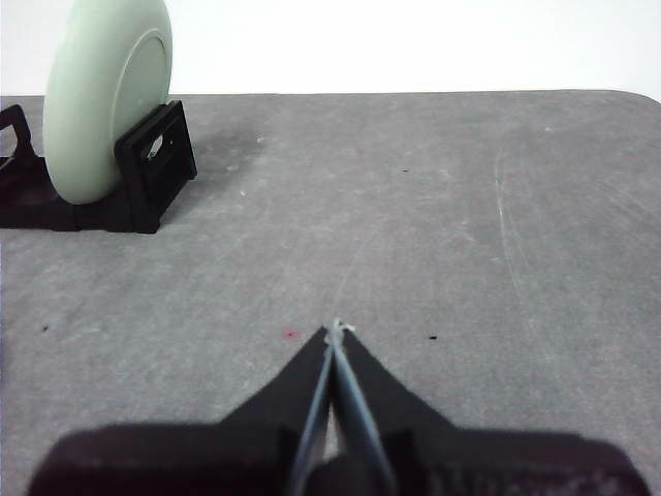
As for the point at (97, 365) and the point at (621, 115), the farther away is the point at (621, 115).
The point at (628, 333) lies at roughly 28.8 cm from the camera.
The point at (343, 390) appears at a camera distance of 10.6 cm.
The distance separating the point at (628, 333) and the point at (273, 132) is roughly 44.1 cm.
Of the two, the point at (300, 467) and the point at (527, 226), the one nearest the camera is the point at (300, 467).
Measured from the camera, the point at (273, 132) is 58.4 cm away.
